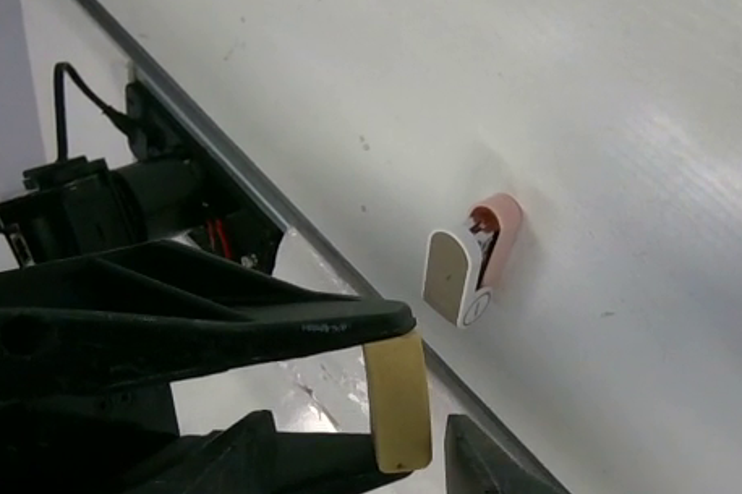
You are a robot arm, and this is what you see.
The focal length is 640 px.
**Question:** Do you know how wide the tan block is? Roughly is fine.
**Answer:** 13 mm

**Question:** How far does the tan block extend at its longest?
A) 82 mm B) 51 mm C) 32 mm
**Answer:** C)

